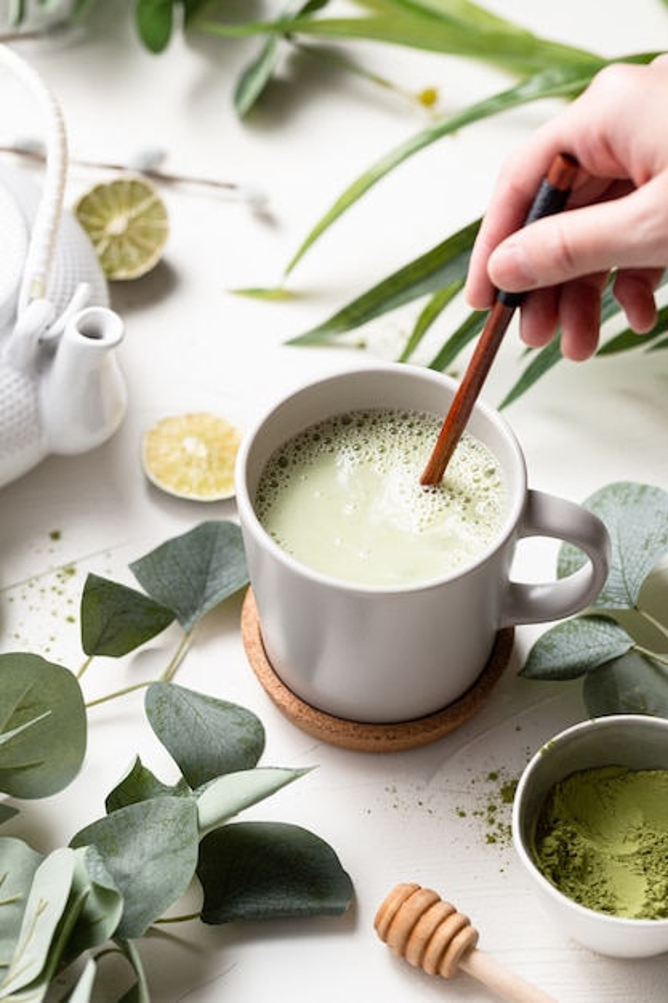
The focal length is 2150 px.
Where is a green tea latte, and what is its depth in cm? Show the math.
Position in the image: (380, 499)
Endpoints: (258, 489), (505, 508)
Apparent size = sqrt((505 - 258)^2 + (508 - 489)^2) = 248 px
Actual size: about 8.1 cm
Distance from the camera = focal length * actual size / apparent size = 2150 * 8.1 / 248 = 70.2 cm
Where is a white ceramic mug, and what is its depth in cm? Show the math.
Position in the image: (412, 617)
Endpoints: (287, 684), (521, 454)
Apparent size = sqrt((521 - 287)^2 + (684 - 454)^2) = 328 px
Actual size: about 10.5 cm
Distance from the camera = focal length * actual size / apparent size = 2150 * 10.5 / 328 = 68.8 cm
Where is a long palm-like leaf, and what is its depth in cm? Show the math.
Position in the image: (446, 127)
Endpoints: (285, 268), (593, 56)
Apparent size = sqrt((593 - 285)^2 + (268 - 56)^2) = 374 px
Actual size: about 14.5 cm
Distance from the camera = focal length * actual size / apparent size = 2150 * 14.5 / 374 = 83.4 cm
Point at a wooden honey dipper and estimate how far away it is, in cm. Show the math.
Position in the image: (444, 942)
Endpoints: (383, 902), (555, 1002)
Apparent size = sqrt((555 - 383)^2 + (1002 - 902)^2) = 199 px
Actual size: about 6.1 cm
Distance from the camera = focal length * actual size / apparent size = 2150 * 6.1 / 199 = 65.9 cm
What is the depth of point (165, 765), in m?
0.72
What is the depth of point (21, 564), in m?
0.77
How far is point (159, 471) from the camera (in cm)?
79.1
